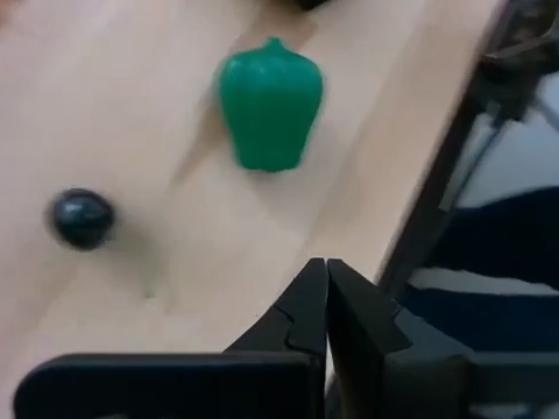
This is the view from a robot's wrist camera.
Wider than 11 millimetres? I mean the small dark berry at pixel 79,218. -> Yep
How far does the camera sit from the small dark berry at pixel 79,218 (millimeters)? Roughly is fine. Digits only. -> 143
